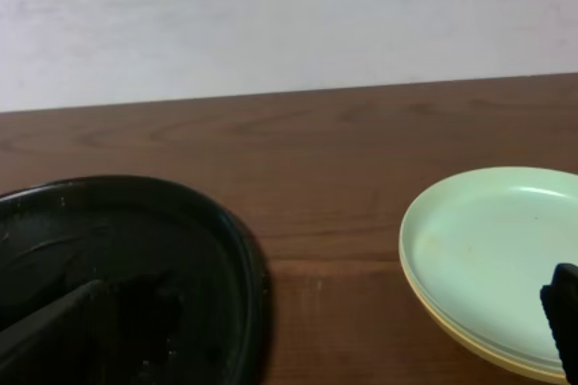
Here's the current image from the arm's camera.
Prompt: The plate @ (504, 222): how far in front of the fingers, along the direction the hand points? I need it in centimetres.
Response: 21.3

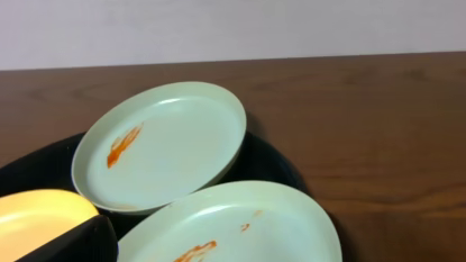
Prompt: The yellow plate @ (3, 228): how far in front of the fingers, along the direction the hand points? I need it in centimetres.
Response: 17.7

